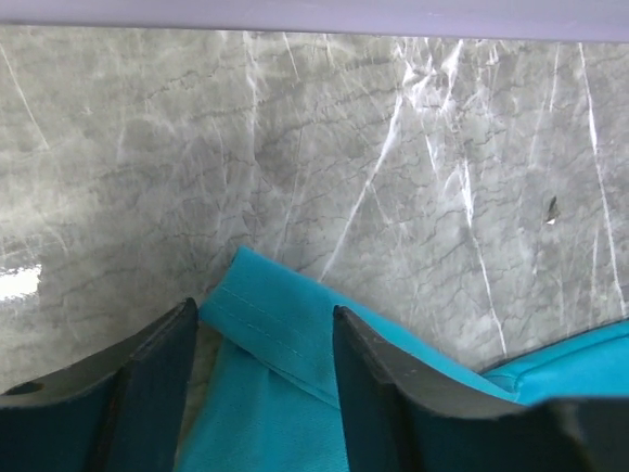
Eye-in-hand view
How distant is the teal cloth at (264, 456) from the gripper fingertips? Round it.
0.06 m
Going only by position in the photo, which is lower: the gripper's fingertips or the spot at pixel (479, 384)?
the spot at pixel (479, 384)
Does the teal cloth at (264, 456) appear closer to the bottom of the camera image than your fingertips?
yes
